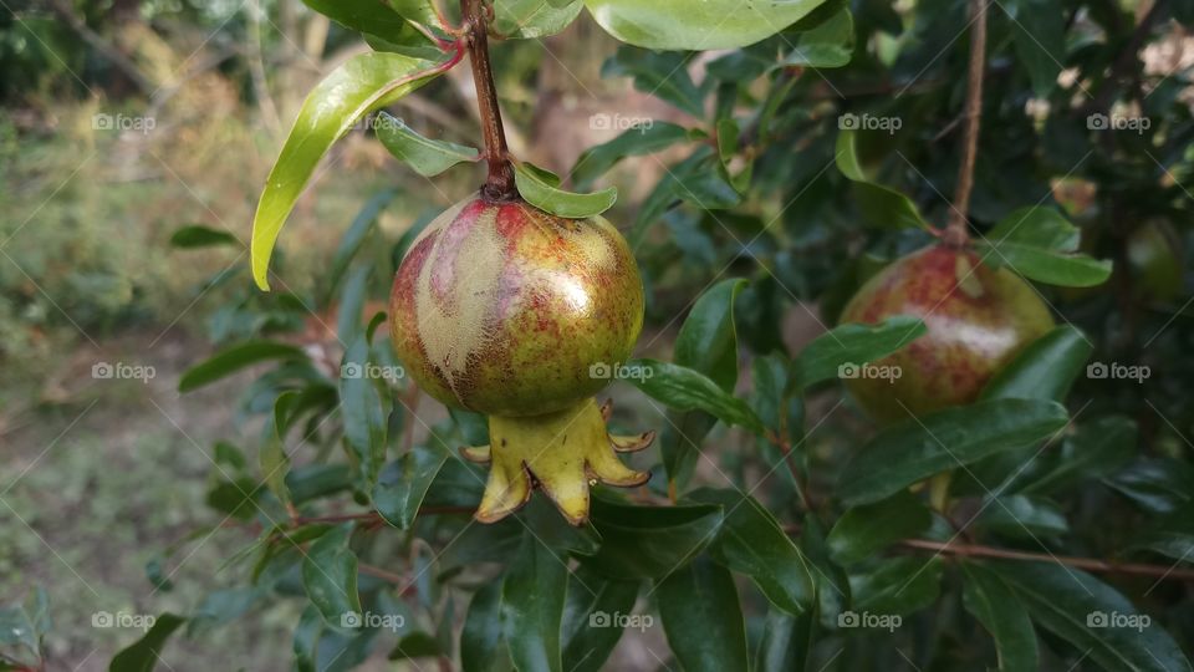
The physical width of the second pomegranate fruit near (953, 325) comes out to 0.07 metres.
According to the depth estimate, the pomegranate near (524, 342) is 0.30 metres from the camera.
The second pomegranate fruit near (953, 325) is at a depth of 0.41 metres.
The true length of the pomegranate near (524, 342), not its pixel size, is 0.09 metres.
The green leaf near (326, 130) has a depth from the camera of 0.27 metres.
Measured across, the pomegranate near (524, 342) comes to 0.06 metres.
